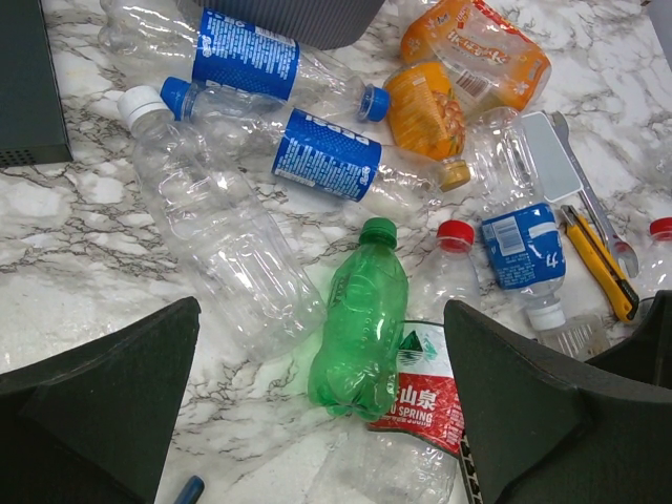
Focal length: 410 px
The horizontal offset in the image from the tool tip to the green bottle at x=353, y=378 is 15 mm right.
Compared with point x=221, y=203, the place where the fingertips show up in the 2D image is lower.
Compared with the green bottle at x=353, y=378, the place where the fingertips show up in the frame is higher.
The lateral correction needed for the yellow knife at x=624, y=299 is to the right.
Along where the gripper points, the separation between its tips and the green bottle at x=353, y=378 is 27 mm.
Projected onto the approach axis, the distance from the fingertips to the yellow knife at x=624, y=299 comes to 170 mm.
